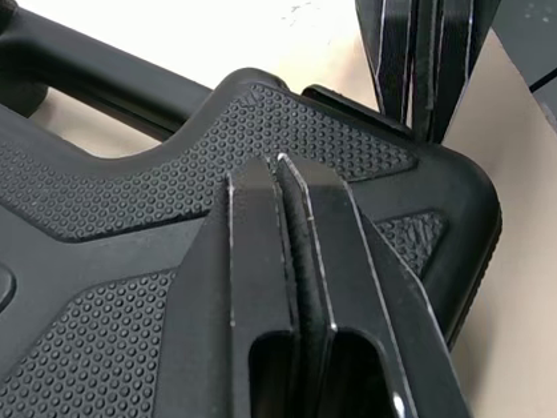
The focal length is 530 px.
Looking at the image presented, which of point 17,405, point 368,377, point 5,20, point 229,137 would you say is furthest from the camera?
point 5,20

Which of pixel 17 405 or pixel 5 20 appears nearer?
pixel 17 405

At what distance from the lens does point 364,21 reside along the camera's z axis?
0.430 ft

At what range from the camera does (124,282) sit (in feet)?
0.312

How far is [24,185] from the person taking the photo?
0.111 metres

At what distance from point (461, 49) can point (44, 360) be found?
10.6 centimetres

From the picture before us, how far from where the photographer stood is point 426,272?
0.098 metres

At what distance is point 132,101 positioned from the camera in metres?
0.163

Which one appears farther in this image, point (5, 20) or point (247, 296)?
point (5, 20)

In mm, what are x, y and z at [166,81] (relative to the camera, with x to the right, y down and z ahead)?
(-35, -40, 160)

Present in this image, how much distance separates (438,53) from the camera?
4.73 inches

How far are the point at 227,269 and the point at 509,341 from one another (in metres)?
0.114

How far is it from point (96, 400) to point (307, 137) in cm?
6.7

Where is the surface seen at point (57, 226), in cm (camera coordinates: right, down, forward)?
(-4.5, 0.4, 10.4)

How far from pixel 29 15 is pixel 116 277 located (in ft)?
0.386

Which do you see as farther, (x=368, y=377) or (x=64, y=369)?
(x=64, y=369)

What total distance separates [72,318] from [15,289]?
1.5 cm

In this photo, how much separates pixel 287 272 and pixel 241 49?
0.613 ft

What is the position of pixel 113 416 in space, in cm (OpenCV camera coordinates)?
(-2.6, 3.2, 8.1)

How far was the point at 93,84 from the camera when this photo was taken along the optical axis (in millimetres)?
166

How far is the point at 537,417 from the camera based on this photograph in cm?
13.9

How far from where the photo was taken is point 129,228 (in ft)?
0.338

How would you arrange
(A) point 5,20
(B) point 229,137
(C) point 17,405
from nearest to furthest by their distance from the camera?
(C) point 17,405 → (B) point 229,137 → (A) point 5,20
